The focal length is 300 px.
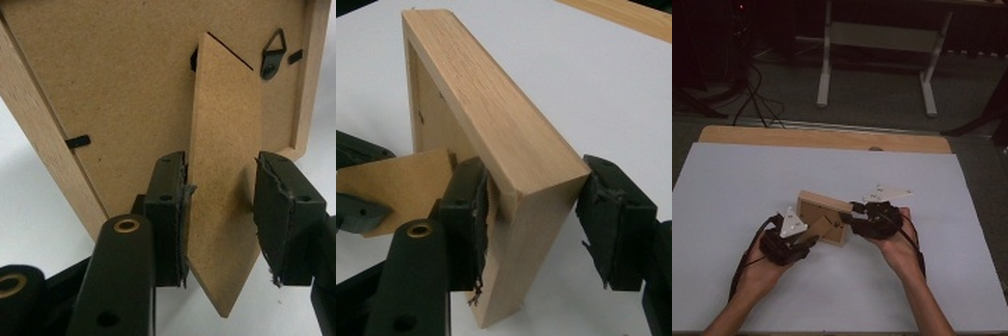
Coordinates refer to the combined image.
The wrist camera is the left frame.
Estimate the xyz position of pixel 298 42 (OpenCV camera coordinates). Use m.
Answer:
(0.059, -0.056, 0.131)

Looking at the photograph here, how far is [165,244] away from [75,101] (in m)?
0.06

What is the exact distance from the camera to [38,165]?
18.8cm

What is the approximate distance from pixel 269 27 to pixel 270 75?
2.2 cm

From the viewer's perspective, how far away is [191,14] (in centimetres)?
9.7

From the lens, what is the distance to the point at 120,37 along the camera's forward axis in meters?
0.10

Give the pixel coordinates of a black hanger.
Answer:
(274, 49)

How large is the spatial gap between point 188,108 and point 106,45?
0.129 ft

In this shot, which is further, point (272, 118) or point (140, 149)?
point (272, 118)

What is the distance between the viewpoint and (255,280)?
0.14 metres

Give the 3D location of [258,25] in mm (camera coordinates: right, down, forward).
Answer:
(35, -55, 115)

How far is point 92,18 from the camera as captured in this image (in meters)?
0.09

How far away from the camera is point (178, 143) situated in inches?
4.77

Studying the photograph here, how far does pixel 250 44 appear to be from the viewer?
116mm

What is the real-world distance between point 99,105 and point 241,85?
49 mm

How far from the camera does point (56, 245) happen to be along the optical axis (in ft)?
0.52

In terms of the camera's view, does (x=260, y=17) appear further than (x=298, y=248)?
Yes

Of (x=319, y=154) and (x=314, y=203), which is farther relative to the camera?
(x=319, y=154)

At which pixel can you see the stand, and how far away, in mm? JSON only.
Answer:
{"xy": [226, 140], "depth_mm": 92}
